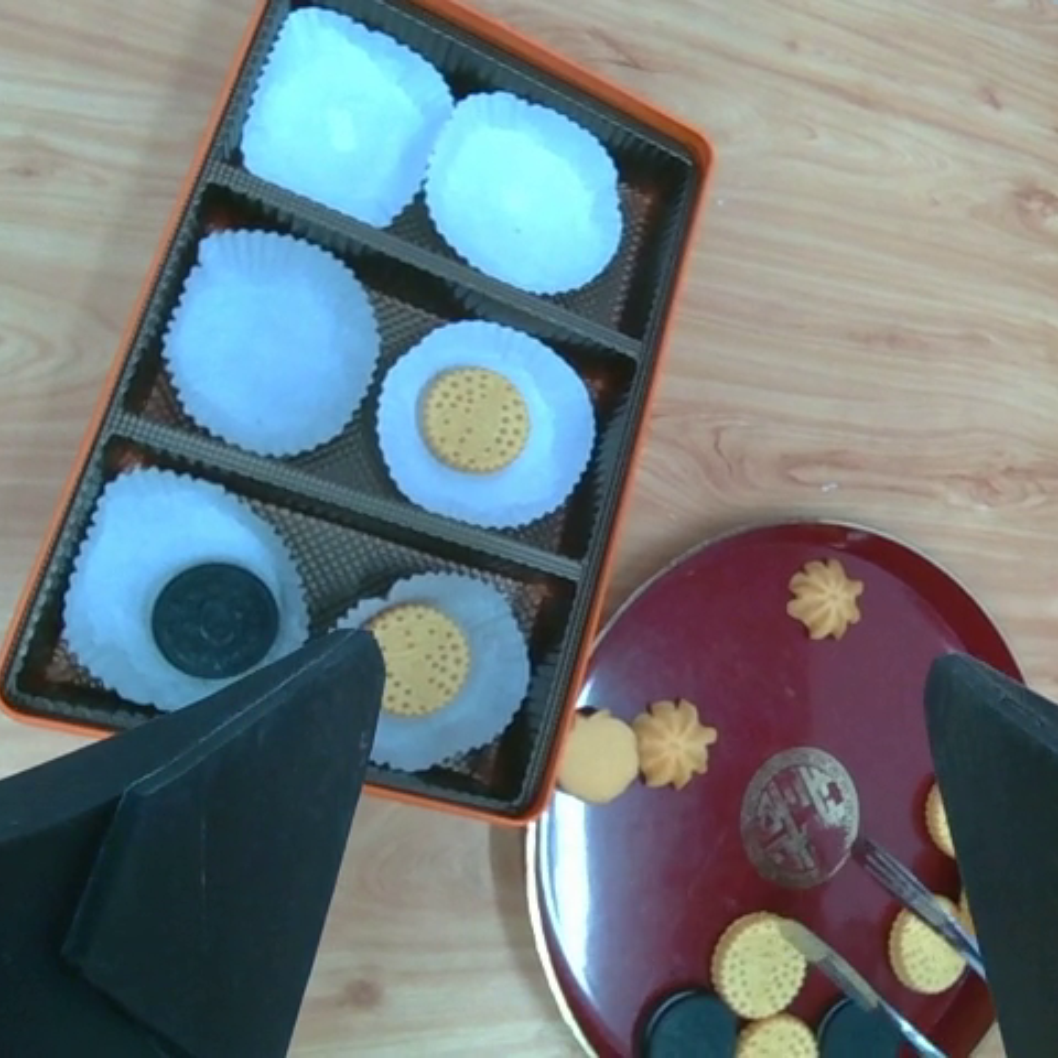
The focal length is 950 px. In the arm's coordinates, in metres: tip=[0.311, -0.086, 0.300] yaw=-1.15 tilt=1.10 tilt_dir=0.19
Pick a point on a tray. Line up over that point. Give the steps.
Tray: pixel (364, 538)
Where the gripper would land: (379, 682)
Offset right in the image ≈ -0.012 m
Offset up in the image ≈ 0.060 m
Image right, in the arm's axes = (cos(yaw), sin(yaw)) = (cos(-1.15), sin(-1.15)) = (0.408, -0.913)
Image up, in the arm's axes = (-sin(yaw), cos(yaw)) = (0.913, 0.408)
Move = offset right × image right + offset up × image up = -0.012 × (0.408, -0.913) + 0.060 × (0.913, 0.408) = (0.050, 0.035) m
Goal = tip + move = (0.311, -0.086) + (0.050, 0.035) = (0.361, -0.051) m
Length of the move = √(0.050² + 0.035²) = 0.061 m
Already lined up (within 0.02 m)? 0.061 ≥ 0.02, so no
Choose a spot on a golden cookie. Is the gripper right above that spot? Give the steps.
Golden cookie: pixel (474, 417)
Where the gripper would land: (379, 682)
Offset right in the image ≈ 0.032 m
Offset up in the image ≈ 0.117 m
Image right, in the arm's axes = (cos(yaw), sin(yaw)) = (cos(-1.15), sin(-1.15)) = (0.408, -0.913)
Image up, in the arm's axes = (-sin(yaw), cos(yaw)) = (0.913, 0.408)
Move = offset right × image right + offset up × image up = 0.032 × (0.408, -0.913) + 0.117 × (0.913, 0.408) = (0.120, 0.019) m
Goal = tip + move = (0.311, -0.086) + (0.120, 0.019) = (0.431, -0.067) m
Length of the move = √(0.120² + 0.019²) = 0.121 m
Lined up (within 0.02 m)? 0.121 ≥ 0.02, so no
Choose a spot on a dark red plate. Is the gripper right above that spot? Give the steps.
Dark red plate: pixel (651, 865)
Where the gripper would land: (379, 682)
Offset right in the image ≈ 0.130 m
Offset up in the image ≈ -0.082 m
Image right, in the arm's axes = (cos(yaw), sin(yaw)) = (cos(-1.15), sin(-1.15)) = (0.408, -0.913)
Image up, in the arm's axes = (-sin(yaw), cos(yaw)) = (0.913, 0.408)
Move = offset right × image right + offset up × image up = 0.130 × (0.408, -0.913) + (-0.082) × (0.913, 0.408) = (-0.022, -0.152) m
Goal = tip + move = (0.311, -0.086) + (-0.022, -0.152) = (0.289, -0.238) m
Length of the move = √((-0.022)² + (-0.152)²) = 0.154 m
Lined up (within 0.02 m)? 0.154 ≥ 0.02, so no
